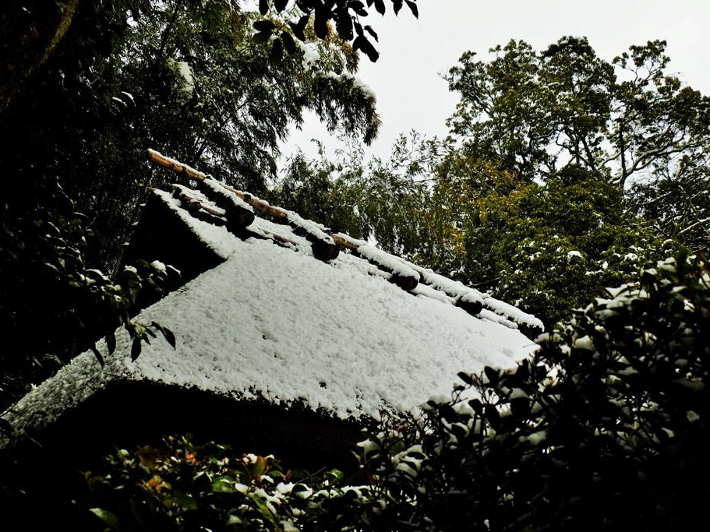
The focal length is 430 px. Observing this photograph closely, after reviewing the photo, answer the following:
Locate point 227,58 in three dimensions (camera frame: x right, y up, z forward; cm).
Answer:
(-317, 514, 1081)

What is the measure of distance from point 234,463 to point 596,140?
1893 cm

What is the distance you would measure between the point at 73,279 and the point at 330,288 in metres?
2.09

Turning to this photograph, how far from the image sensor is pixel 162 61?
10186 mm

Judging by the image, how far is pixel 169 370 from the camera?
193cm

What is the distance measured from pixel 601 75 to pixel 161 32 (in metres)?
15.4

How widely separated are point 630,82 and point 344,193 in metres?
11.9

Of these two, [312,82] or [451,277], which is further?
[451,277]

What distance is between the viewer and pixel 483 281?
47.8 feet

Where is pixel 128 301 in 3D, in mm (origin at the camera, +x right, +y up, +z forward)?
(-814, -129, 1570)

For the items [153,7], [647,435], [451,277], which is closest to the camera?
[647,435]

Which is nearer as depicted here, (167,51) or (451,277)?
(167,51)

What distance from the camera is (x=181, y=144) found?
10.9m

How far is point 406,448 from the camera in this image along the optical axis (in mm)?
1434

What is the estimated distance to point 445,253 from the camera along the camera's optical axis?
46.4 ft

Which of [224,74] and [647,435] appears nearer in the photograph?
[647,435]

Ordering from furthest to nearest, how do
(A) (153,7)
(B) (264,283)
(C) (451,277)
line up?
(C) (451,277) > (A) (153,7) > (B) (264,283)

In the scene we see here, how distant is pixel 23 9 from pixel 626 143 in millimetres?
19269

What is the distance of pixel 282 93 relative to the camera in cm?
1152

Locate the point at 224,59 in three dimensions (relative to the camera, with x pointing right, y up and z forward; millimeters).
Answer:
(-3260, 5144, 10861)

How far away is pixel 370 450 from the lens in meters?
1.36

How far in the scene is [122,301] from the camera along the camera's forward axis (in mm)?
1553

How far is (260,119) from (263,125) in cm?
16
